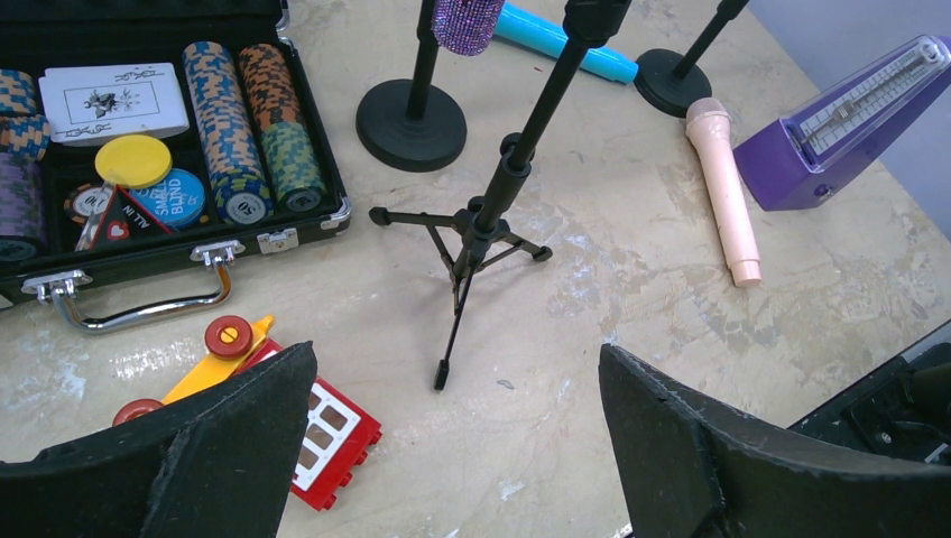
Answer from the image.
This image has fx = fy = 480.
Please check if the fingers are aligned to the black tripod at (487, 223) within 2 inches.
nope
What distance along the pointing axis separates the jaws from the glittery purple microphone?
8.5 inches
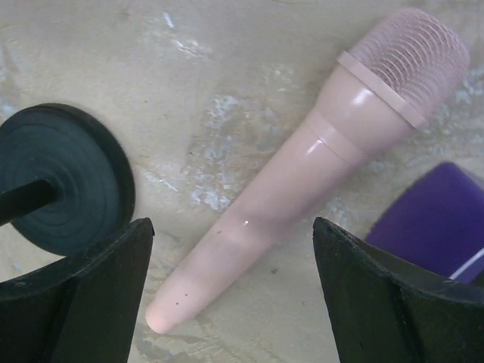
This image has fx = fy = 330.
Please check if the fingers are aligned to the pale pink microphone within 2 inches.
nope
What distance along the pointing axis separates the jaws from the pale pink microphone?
1.4 inches
